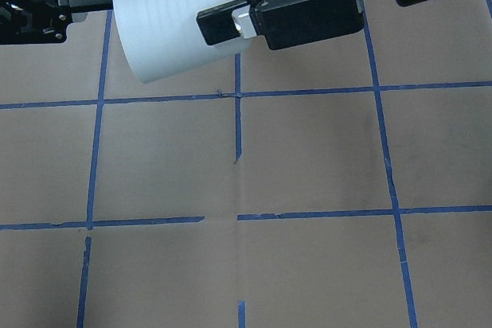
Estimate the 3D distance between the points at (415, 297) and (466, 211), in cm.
16.6
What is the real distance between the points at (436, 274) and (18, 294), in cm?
63.5
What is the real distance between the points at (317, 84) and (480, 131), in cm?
28.4
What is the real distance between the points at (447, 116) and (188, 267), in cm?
50.6
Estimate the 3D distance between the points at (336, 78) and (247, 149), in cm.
21.2
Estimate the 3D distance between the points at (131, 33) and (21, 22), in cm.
12.0
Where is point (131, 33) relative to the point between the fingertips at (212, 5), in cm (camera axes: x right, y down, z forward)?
-5.3, 2.7, -2.1
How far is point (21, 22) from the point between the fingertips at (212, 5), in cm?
15.6
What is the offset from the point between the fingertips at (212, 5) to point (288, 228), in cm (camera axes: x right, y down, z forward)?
10.6, 15.9, 47.8
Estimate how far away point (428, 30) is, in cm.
101.9
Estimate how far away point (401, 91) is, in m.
0.966
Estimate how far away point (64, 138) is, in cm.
96.7
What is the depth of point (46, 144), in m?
0.960
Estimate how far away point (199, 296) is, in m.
0.833
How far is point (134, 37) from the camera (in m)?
0.372
